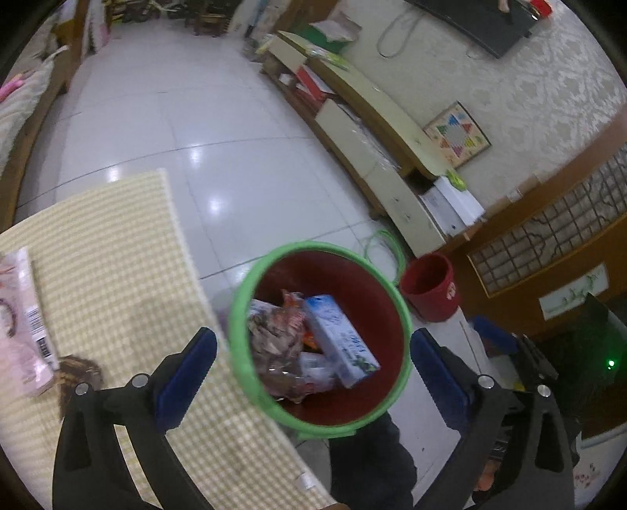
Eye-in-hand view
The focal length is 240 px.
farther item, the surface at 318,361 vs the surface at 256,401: surface at 318,361
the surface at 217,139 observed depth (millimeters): 930
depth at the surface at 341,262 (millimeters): 339
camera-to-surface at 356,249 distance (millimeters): 1018
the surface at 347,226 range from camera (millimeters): 1053
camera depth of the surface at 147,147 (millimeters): 745
